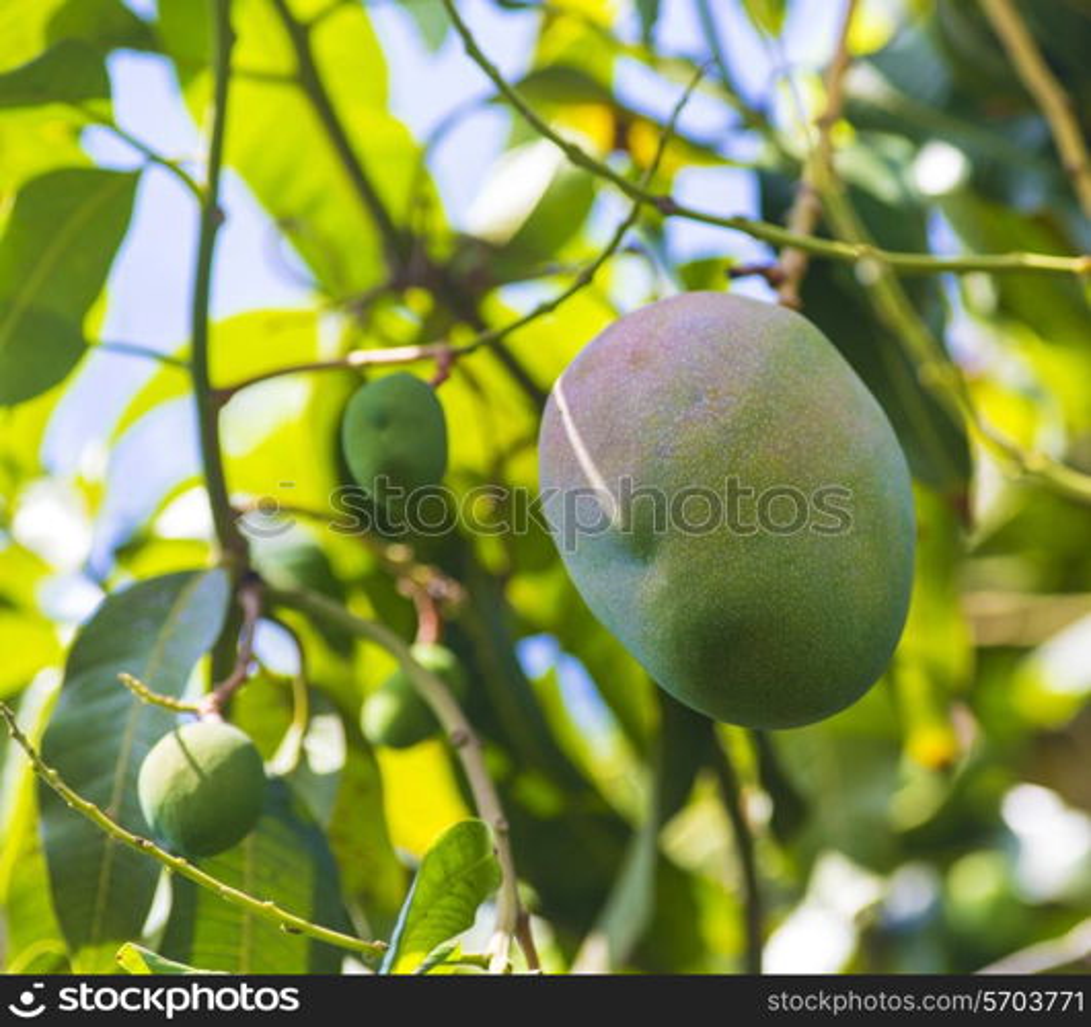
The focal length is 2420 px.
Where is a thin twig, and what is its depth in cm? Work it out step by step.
Position in the image: (500, 331)
Endpoints: (216, 401), (701, 72)
Span in the image = √((701 - 216)² + (401 - 72)²) = 586 px
True span ≈ 15.4 cm
Distance from the camera = focal length × true span / span in the image = 2420 × 15.4 / 586 = 63.6 cm
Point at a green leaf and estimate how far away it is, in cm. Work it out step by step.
Position in the image: (118, 748)
Endpoints: (81, 966), (155, 580)
Span in the image = √((155 - 81)² + (966 - 580)²) = 393 px
True span ≈ 10.1 cm
Distance from the camera = focal length × true span / span in the image = 2420 × 10.1 / 393 = 62.2 cm
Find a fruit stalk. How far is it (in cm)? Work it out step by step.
Position in the image: (455, 738)
Endpoints: (307, 590), (533, 968)
Span in the image = √((533 - 307)² + (968 - 590)²) = 440 px
True span ≈ 11.3 cm
Distance from the camera = focal length × true span / span in the image = 2420 × 11.3 / 440 = 62.1 cm
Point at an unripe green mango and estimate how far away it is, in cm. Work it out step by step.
Position in the image: (744, 567)
Endpoints: (637, 313), (831, 711)
Span in the image = √((831 - 637)² + (711 - 313)²) = 443 px
True span ≈ 10.3 cm
Distance from the camera = focal length × true span / span in the image = 2420 × 10.3 / 443 = 56.3 cm
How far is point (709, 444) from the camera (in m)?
0.56
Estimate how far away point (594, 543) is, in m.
0.57
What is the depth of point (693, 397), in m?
0.56
